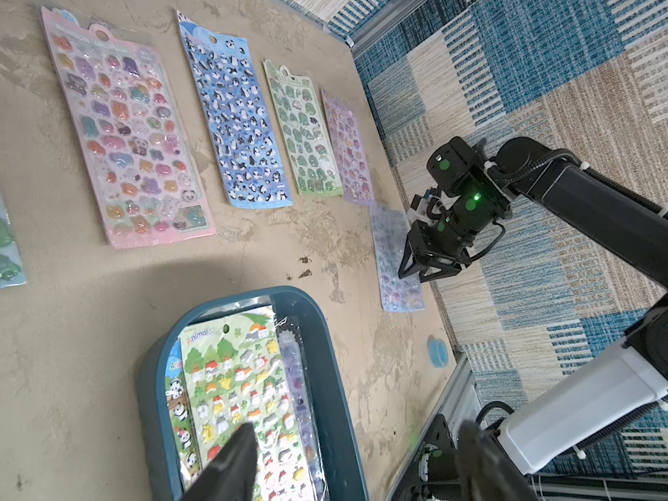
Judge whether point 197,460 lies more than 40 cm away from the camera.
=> No.
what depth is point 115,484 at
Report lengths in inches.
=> About 9.3 in.
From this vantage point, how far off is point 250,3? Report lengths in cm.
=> About 49.2 cm.
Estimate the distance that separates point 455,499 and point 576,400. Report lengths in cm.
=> About 21.7 cm.
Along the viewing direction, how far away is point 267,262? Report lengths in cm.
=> About 38.3 cm.
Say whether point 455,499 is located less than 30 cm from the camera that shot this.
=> No.
